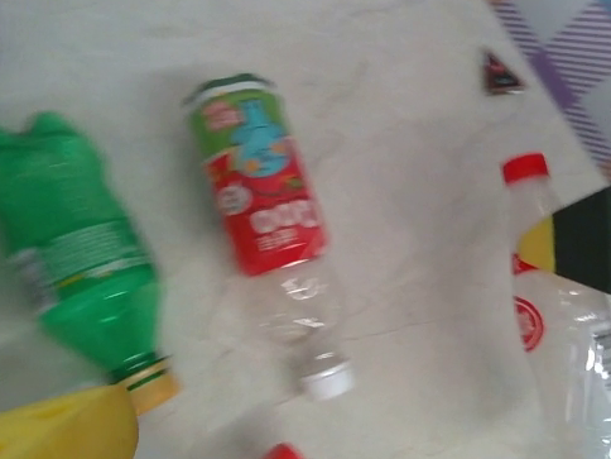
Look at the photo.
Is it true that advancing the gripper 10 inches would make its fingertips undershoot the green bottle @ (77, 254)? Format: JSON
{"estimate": false}
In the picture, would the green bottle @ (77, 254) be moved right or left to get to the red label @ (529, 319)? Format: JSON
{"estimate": "right"}
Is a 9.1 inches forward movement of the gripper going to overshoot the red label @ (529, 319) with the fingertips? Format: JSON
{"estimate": true}
